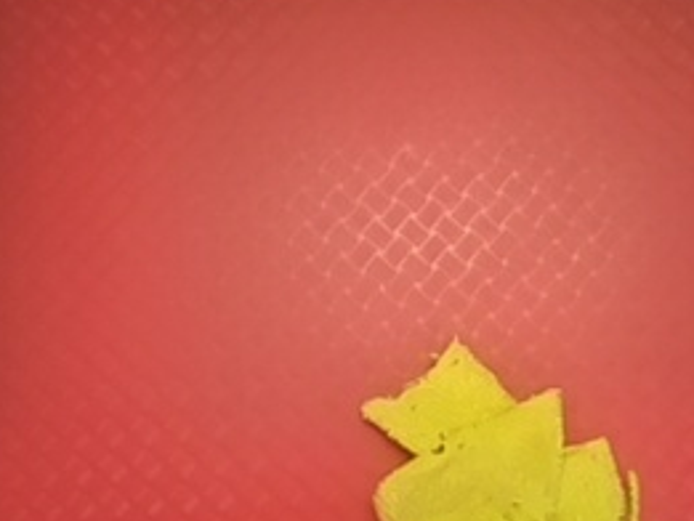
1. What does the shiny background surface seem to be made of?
Possibly textured plastic or vinyl
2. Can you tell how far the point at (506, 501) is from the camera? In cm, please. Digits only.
24.7
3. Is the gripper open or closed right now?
I can't tell, because no gripper fingers are clearly visible in the photo.
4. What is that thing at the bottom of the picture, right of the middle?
It's a yellow object with several pointed, rough-edged pieces, but I can't tell exactly what it is.
